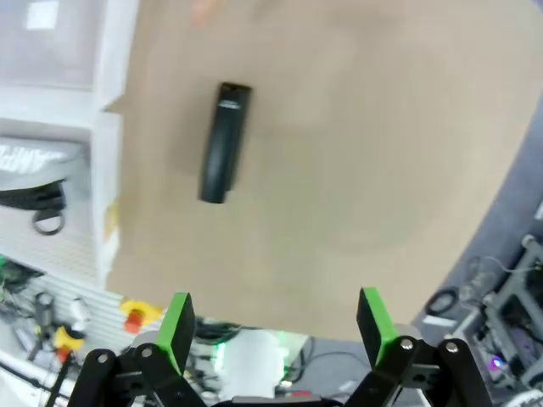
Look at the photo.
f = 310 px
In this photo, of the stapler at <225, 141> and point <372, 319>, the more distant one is the stapler at <225, 141>.
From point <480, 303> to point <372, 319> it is 89.0 inches.
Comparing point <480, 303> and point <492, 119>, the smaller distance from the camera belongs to point <492, 119>.
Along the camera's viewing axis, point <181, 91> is 11.6 inches out.
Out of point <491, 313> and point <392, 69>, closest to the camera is point <392, 69>.
